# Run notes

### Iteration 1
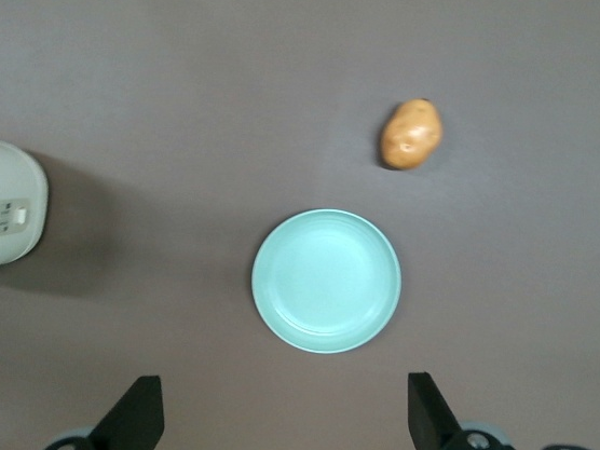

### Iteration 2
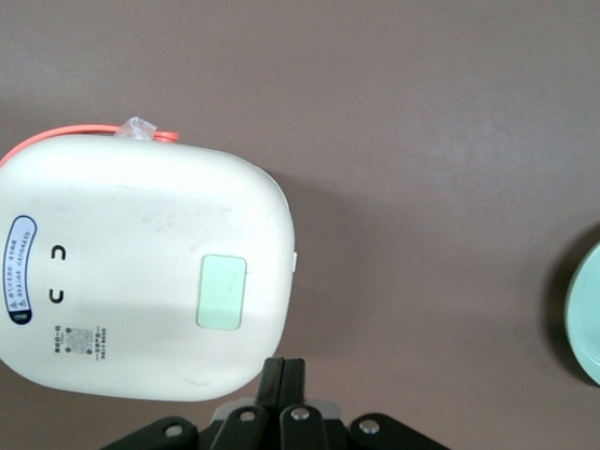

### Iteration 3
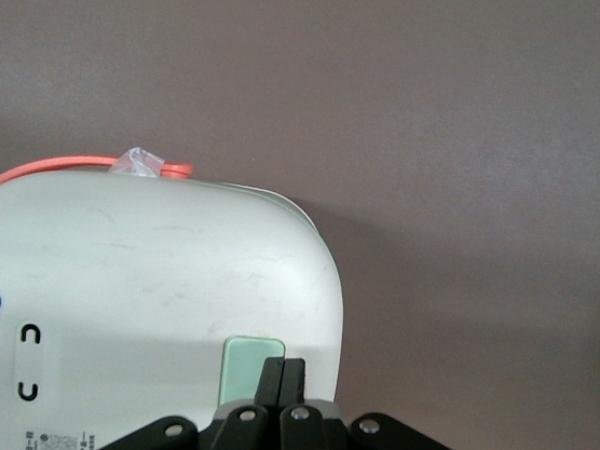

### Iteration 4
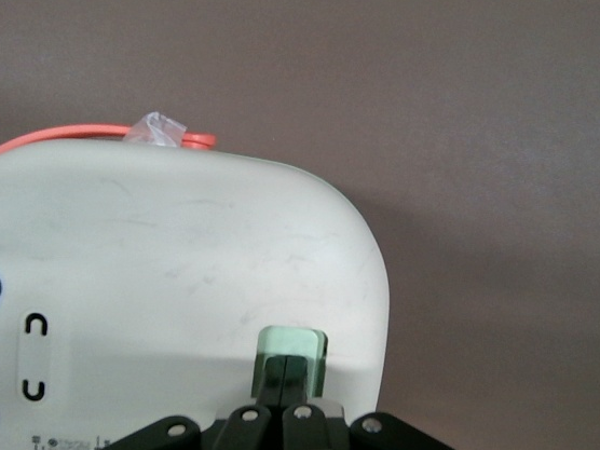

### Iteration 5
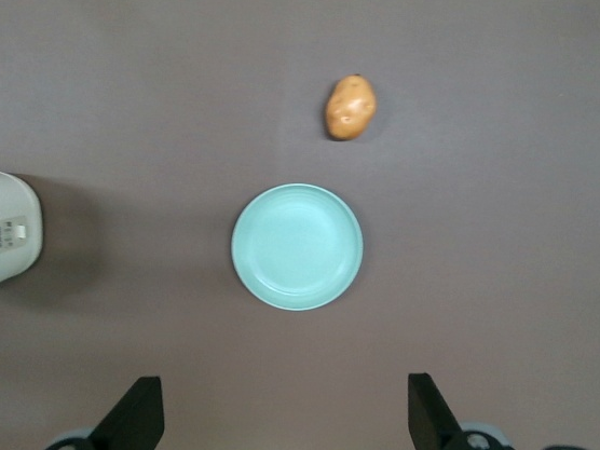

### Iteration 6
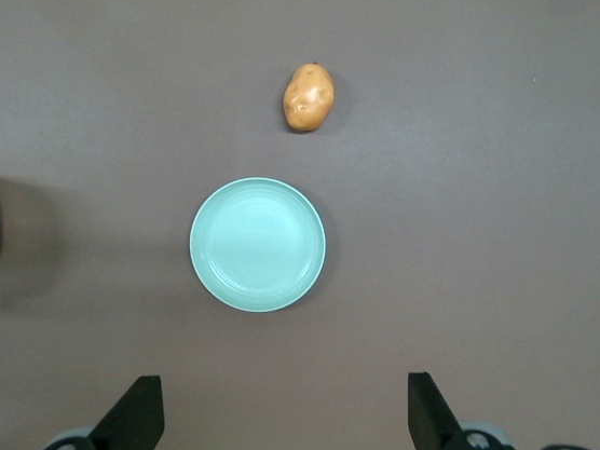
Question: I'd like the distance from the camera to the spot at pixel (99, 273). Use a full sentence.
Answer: The spot at pixel (99, 273) sits 64.5cm from the camera.

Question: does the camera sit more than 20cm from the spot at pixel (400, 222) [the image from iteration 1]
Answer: yes

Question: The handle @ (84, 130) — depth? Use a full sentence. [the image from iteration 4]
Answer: Relative to the camera, the handle @ (84, 130) sits at a depth of 18.2cm.

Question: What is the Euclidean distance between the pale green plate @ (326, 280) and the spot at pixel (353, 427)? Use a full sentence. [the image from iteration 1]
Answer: The distance separating the pale green plate @ (326, 280) and the spot at pixel (353, 427) is roughly 22.8cm.

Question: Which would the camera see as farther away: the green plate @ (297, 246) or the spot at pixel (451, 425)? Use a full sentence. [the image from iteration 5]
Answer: Given the green plate @ (297, 246) and the spot at pixel (451, 425), the farther one from the lens is the green plate @ (297, 246).

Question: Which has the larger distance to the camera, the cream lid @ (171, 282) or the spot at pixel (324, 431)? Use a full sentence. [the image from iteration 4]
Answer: Comparing the cream lid @ (171, 282) with the spot at pixel (324, 431), the object at greater depth is the cream lid @ (171, 282).

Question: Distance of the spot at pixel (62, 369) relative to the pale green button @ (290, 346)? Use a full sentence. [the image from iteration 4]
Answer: As the crow flies, the pale green button @ (290, 346) to the spot at pixel (62, 369) is 8.4cm.

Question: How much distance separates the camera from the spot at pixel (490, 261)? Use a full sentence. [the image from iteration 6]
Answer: From where the picture was taken, the spot at pixel (490, 261) is about 62.5cm away.

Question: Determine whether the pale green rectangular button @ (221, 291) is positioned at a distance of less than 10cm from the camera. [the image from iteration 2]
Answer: no

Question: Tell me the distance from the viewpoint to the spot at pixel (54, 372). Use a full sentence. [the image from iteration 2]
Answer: The distance between the lens and the spot at pixel (54, 372) is 25.0cm.

